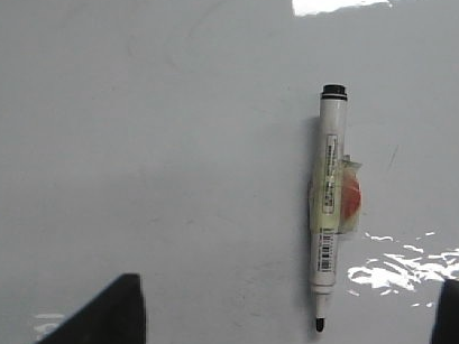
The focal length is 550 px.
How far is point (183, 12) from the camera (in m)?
0.350
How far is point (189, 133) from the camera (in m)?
0.339
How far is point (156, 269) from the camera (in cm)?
32.6
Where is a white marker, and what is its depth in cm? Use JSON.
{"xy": [326, 194], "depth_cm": 30.8}
